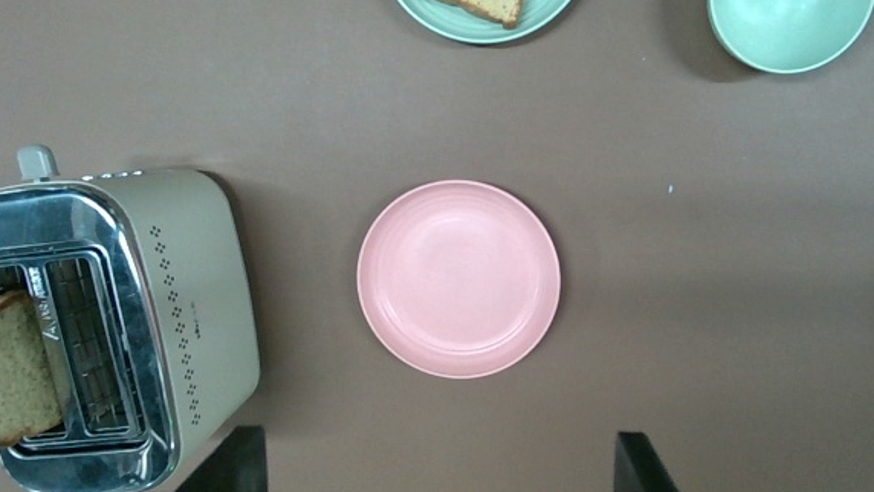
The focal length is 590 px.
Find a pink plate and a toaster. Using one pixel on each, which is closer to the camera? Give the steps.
Pink plate: pixel (459, 263), depth ≈ 59.5 cm
Toaster: pixel (129, 265), depth ≈ 43.0 cm
Compare the depths: 43.0 < 59.5
Closer: toaster
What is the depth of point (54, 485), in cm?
47.0
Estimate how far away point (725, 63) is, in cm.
54.8
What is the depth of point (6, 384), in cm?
43.3
